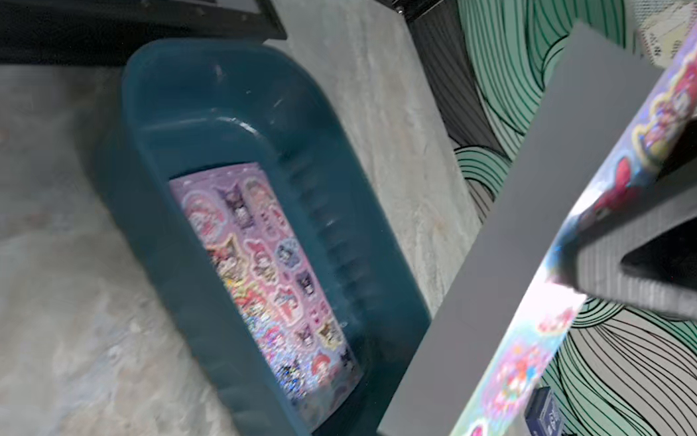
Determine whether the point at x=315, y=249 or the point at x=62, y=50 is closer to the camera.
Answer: the point at x=62, y=50
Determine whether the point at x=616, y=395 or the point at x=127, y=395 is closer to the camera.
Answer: the point at x=127, y=395
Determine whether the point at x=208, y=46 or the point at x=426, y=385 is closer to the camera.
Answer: the point at x=426, y=385
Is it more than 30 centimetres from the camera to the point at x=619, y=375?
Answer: yes
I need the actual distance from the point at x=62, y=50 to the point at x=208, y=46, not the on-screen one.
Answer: 7.4 centimetres
